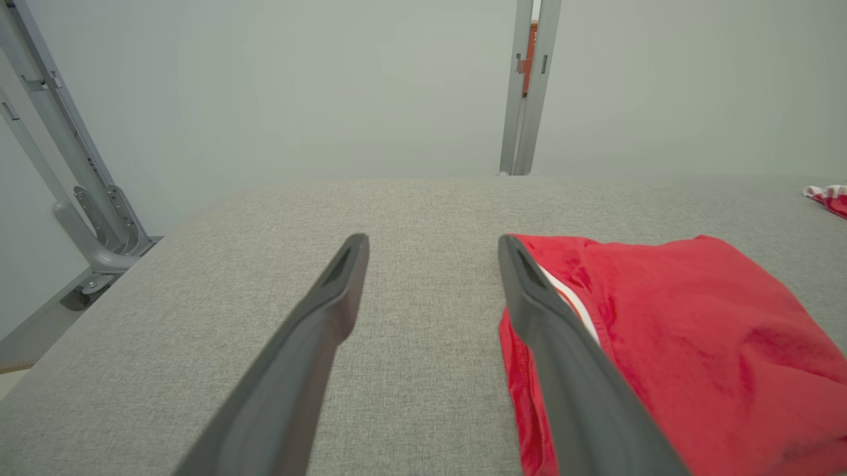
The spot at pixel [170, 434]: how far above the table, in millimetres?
It's 0 mm up.

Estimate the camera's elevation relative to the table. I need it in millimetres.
It's 207 mm up.

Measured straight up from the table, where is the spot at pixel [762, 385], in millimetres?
It's 39 mm up.

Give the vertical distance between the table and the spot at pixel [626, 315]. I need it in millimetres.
It's 39 mm up.

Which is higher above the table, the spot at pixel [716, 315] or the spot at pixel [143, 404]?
The spot at pixel [716, 315] is higher.

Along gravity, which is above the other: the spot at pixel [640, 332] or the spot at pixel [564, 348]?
The spot at pixel [564, 348] is higher.

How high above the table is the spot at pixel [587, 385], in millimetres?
Its height is 144 mm.

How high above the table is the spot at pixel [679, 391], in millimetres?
Its height is 33 mm.

